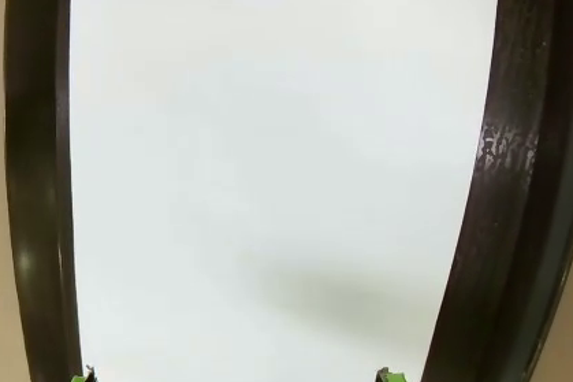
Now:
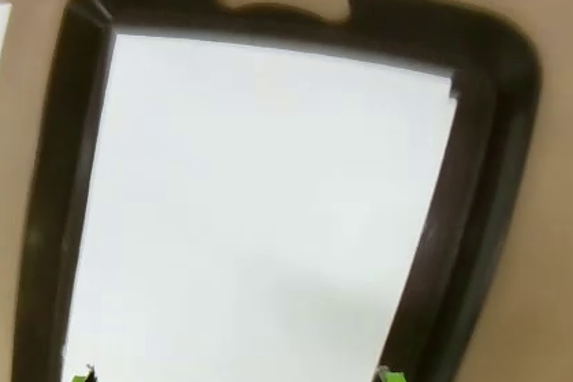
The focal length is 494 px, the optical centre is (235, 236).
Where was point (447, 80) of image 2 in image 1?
out of view
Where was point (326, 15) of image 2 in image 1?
out of view
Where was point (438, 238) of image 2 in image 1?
[499, 169]
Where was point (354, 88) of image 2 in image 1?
out of view
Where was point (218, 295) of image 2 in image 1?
[225, 263]
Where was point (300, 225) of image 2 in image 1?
[311, 165]
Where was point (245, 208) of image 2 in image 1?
[241, 151]
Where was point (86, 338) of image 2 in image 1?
[98, 320]
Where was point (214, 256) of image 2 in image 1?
[213, 216]
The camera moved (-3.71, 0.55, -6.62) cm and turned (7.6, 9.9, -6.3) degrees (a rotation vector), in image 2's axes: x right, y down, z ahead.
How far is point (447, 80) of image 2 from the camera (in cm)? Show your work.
Match in image 1: out of view, so can't triangulate
Estimated depth ≈ 22.1 cm
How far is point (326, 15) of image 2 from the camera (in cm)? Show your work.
Match in image 1: out of view, so can't triangulate
Estimated depth ≈ 24.3 cm
